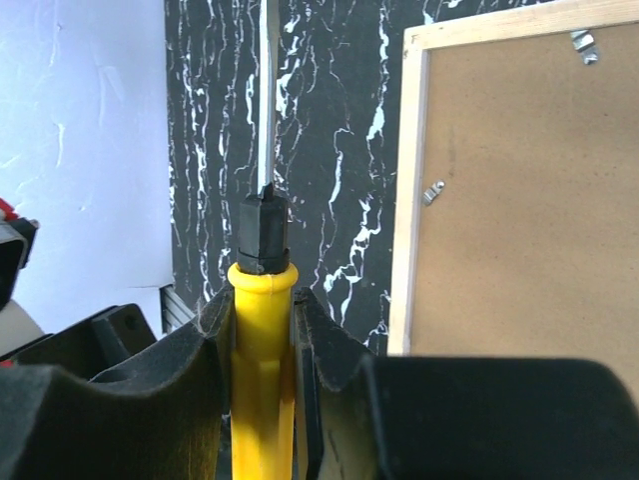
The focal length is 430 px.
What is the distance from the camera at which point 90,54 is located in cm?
54.3

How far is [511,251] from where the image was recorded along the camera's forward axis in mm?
285

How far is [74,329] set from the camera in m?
0.185

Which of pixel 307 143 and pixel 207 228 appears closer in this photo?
pixel 307 143

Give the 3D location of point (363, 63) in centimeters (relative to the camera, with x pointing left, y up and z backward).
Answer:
(-3.5, 14.2, -35.2)

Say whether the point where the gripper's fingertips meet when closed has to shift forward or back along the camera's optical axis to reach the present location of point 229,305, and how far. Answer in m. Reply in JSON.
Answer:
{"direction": "back", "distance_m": 0.023}

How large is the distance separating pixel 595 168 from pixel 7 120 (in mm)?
606

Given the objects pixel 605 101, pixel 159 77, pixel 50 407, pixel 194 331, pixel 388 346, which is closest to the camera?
pixel 50 407

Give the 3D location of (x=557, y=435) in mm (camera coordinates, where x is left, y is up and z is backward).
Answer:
(-17, -14, -32)

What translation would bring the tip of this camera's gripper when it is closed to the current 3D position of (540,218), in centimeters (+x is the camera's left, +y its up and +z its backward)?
(-15.1, 3.2, -12.1)

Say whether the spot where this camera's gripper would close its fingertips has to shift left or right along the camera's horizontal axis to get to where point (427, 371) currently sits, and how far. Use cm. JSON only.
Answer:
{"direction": "right", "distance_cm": 2.7}

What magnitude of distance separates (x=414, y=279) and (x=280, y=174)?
19.0cm

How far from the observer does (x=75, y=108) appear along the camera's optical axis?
21.74 inches

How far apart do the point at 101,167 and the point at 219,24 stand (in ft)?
0.886

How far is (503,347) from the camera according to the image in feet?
0.988

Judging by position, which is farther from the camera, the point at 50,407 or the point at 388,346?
the point at 388,346

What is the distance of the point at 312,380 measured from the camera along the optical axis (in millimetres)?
80

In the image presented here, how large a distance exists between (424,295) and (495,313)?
55mm

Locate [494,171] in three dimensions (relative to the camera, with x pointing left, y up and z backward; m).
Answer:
(-0.111, 0.043, -0.284)

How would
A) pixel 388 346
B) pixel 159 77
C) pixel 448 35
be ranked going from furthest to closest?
pixel 159 77 > pixel 388 346 > pixel 448 35

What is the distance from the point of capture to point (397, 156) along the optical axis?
1.136 feet

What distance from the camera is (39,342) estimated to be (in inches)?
6.71

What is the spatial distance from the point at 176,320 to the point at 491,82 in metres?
0.643

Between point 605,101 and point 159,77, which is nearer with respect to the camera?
point 605,101

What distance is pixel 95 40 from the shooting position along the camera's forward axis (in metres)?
0.541

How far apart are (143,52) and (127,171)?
0.170 m

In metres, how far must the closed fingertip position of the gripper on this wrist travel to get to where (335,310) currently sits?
0.294
